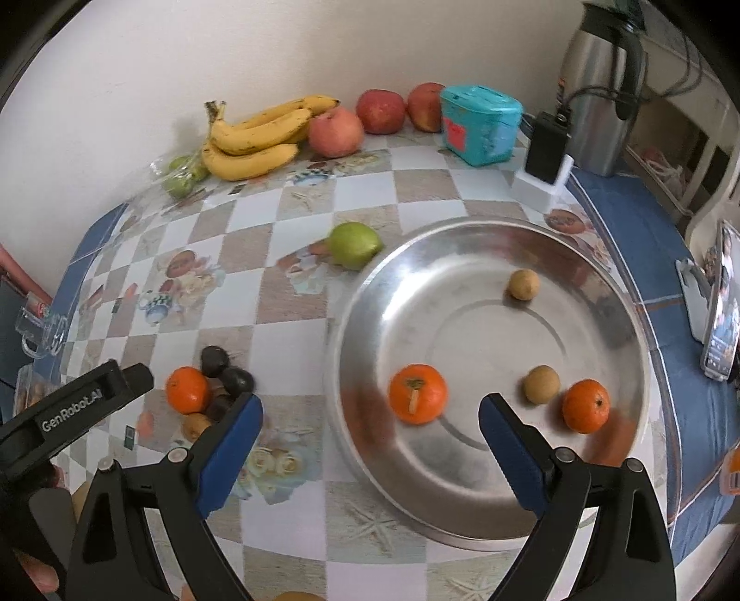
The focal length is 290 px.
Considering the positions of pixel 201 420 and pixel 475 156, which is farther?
pixel 475 156

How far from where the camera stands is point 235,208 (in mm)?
309

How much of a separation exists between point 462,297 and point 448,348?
0.143ft

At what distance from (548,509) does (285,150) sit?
0.41 metres

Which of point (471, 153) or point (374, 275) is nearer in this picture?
point (374, 275)

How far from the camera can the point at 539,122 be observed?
0.18m

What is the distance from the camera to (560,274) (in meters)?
0.19

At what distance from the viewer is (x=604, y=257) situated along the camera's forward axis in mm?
207

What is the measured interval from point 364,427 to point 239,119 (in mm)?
512

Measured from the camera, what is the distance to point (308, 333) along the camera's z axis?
218 millimetres

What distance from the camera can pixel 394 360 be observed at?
19.6 centimetres

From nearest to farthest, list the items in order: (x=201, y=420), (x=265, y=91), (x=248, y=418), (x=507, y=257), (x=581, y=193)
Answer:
1. (x=248, y=418)
2. (x=201, y=420)
3. (x=507, y=257)
4. (x=581, y=193)
5. (x=265, y=91)

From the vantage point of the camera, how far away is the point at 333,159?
328 mm

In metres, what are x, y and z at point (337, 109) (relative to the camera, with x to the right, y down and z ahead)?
(-0.040, -0.266, 0.289)

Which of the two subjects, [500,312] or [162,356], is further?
[162,356]

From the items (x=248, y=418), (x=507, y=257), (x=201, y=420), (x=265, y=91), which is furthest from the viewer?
(x=265, y=91)

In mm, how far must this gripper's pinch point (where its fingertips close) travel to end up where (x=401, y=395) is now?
34

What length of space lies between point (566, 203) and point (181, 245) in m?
0.47

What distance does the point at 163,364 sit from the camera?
226mm

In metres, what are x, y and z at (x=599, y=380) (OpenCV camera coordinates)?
(0.176, 0.047, 0.159)

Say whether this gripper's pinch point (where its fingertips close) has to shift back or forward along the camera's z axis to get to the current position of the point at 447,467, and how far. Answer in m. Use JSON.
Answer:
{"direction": "forward", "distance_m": 0.029}

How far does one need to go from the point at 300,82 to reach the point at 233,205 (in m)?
0.24

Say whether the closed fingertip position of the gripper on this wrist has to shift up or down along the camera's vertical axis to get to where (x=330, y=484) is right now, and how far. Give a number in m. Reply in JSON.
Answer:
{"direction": "down", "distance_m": 0.073}

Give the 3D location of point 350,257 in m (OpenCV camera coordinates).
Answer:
(-0.014, -0.046, 0.213)

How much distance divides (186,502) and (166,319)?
0.890ft

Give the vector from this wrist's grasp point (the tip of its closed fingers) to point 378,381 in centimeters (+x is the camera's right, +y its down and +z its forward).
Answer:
(0.5, 0.6, 5.8)

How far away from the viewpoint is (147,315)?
0.26 metres
